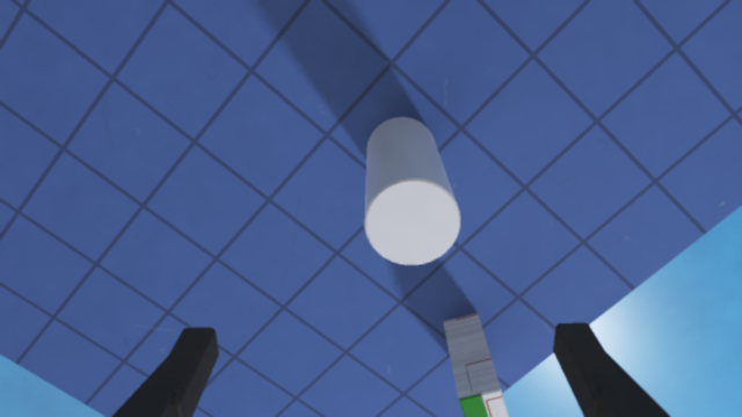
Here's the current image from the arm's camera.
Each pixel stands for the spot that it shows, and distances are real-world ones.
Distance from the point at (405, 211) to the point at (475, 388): 12cm
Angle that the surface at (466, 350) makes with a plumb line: 0 deg
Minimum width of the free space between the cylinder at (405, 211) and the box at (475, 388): 9cm
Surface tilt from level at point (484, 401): 1 deg
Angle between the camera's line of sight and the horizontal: 66 deg
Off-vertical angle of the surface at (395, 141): 0 deg
